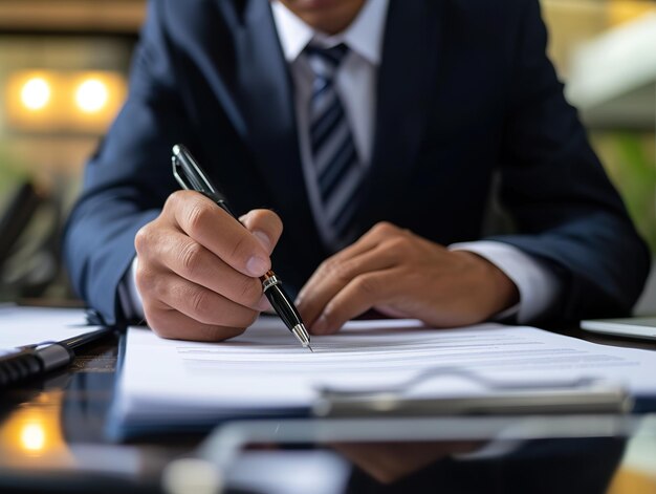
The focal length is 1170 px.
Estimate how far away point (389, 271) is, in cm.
71.2
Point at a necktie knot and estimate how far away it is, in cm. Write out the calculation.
Location: (326, 59)
Edges: (309, 63), (347, 52)
Apparent size = √((347 - 309)² + (63 - 52)²) = 40 px
Actual size ≈ 3.2 cm
Depth = focal length × actual size / apparent size = 1170 × 3.2 / 40 = 93.6 cm
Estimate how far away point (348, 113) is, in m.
0.944
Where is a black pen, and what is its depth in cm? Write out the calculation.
Location: (217, 196)
Edges: (175, 146), (311, 349)
Apparent size = √((311 - 175)² + (349 - 146)²) = 244 px
Actual size ≈ 14.0 cm
Depth = focal length × actual size / apparent size = 1170 × 14.0 / 244 = 67.1 cm
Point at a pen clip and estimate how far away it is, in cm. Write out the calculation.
Location: (190, 172)
Edges: (173, 146), (208, 194)
Apparent size = √((208 - 173)² + (194 - 146)²) = 59 px
Actual size ≈ 3.5 cm
Depth = focal length × actual size / apparent size = 1170 × 3.5 / 59 = 69.4 cm
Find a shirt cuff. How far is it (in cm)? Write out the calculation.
Location: (521, 275)
Edges: (480, 240), (550, 307)
Apparent size = √((550 - 480)² + (307 - 240)²) = 97 px
Actual size ≈ 6.4 cm
Depth = focal length × actual size / apparent size = 1170 × 6.4 / 97 = 77.2 cm
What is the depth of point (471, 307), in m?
0.725
